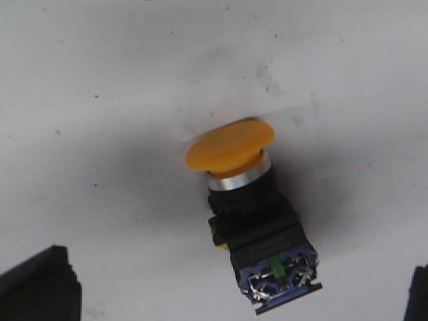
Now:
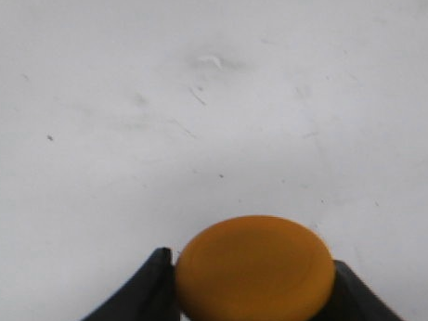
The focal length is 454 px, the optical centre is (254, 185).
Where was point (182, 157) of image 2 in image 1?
out of view
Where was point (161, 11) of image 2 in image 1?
out of view
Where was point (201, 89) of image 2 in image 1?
out of view
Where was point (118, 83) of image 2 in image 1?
out of view
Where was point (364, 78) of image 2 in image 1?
out of view
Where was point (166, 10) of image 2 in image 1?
out of view
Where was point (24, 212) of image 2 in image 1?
out of view
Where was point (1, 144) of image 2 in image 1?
out of view
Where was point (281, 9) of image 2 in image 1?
out of view
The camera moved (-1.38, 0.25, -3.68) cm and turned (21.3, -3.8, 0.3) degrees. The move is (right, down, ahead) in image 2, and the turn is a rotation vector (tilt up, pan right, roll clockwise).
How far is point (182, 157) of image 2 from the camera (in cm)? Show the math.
Match in image 1: out of view, so can't triangulate
Estimated depth ~ 24.4 cm
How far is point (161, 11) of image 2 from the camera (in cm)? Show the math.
Match in image 1: out of view, so can't triangulate
Estimated depth ~ 25.0 cm
